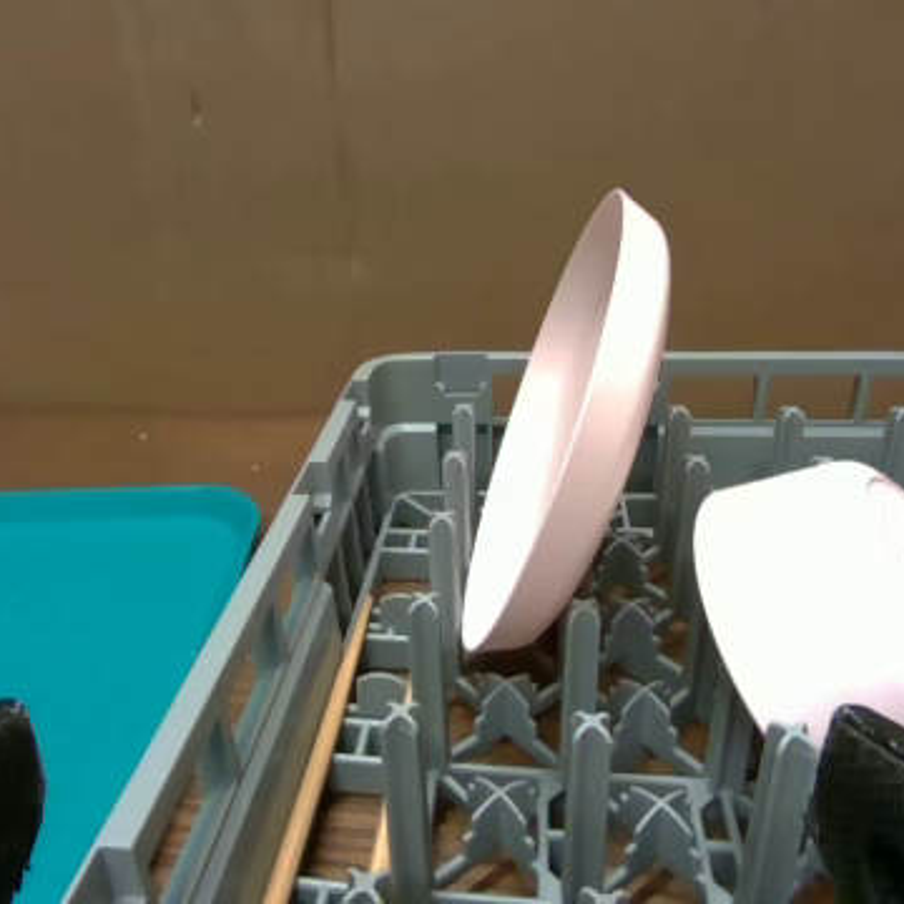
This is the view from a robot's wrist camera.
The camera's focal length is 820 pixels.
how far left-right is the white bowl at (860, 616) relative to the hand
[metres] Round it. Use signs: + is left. -0.12
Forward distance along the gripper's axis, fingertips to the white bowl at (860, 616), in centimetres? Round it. 11
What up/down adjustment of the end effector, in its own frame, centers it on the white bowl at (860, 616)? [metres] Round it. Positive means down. 0.06
